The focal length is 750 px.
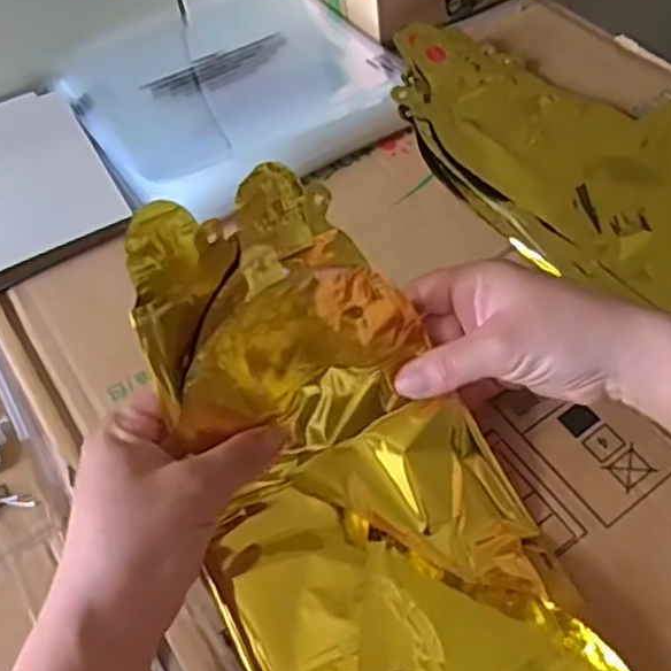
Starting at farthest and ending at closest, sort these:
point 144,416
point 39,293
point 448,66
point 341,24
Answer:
point 341,24, point 448,66, point 39,293, point 144,416

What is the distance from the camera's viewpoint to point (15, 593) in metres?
0.380

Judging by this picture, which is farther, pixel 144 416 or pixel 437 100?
pixel 437 100

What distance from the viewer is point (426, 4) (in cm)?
59.9

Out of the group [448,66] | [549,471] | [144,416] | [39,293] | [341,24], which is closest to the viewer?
[144,416]

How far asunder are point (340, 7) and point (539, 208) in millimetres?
272

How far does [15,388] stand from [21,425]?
0.089ft

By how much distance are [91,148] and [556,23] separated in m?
0.390

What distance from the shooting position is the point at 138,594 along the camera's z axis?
29.5cm

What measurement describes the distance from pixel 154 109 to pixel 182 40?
0.416 feet

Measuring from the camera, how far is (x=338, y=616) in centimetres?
34.9

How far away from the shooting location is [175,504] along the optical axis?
1.027ft

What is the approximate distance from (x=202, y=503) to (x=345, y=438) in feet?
0.293

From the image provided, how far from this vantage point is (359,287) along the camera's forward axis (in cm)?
36.6

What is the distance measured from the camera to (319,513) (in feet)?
1.219

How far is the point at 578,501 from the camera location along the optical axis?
0.381m

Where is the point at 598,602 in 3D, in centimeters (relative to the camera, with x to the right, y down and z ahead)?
(12.5, 12.7, 35.2)

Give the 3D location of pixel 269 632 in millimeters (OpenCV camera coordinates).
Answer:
(-30, 137, 352)

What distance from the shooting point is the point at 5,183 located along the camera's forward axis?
21.76 inches

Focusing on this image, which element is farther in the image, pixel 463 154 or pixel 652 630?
pixel 463 154

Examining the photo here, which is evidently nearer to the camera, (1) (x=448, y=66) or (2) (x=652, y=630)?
(2) (x=652, y=630)

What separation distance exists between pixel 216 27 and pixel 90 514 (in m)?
0.497

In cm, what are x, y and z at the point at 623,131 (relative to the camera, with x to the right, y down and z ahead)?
(21.0, -14.9, 52.8)
